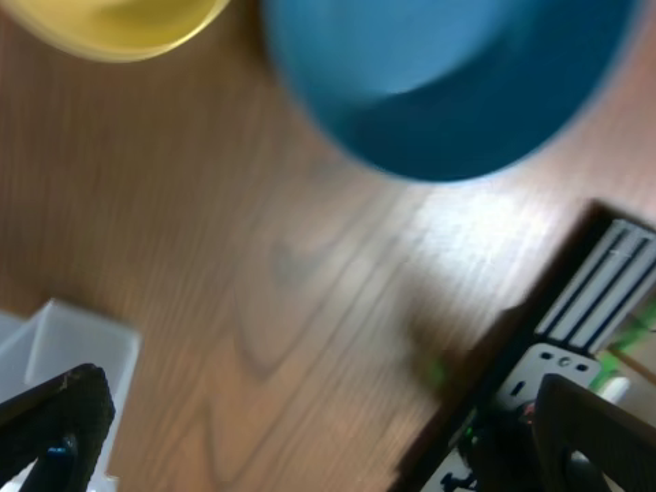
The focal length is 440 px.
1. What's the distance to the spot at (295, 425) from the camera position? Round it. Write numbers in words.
thirty-eight centimetres
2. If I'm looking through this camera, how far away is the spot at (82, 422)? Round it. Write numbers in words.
eight centimetres
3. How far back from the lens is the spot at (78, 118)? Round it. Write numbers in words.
twenty-five centimetres
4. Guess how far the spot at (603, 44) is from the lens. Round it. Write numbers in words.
twenty-one centimetres
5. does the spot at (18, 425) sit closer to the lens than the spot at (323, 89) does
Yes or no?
yes
